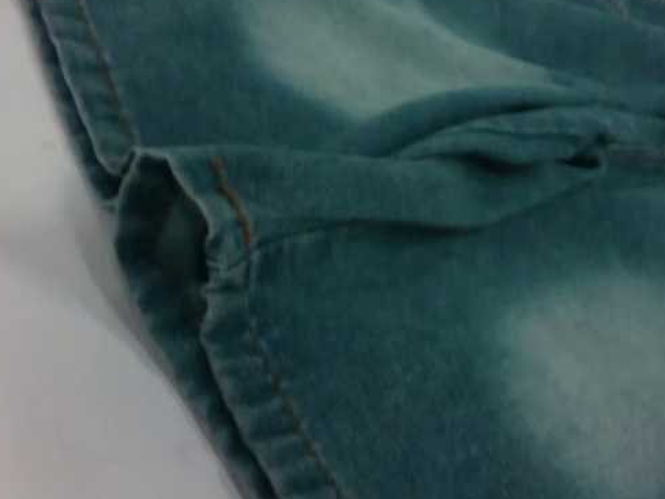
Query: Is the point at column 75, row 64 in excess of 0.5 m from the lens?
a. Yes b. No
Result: b. No
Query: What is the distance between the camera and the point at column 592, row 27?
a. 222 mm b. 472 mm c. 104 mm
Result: b. 472 mm
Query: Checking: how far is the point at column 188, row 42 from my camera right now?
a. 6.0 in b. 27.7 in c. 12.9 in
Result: c. 12.9 in
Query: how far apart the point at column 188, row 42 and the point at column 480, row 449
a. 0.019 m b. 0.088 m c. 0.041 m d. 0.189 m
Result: d. 0.189 m
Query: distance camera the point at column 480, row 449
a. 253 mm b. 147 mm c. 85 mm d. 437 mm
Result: a. 253 mm
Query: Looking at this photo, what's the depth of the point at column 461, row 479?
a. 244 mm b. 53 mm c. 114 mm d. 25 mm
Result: a. 244 mm
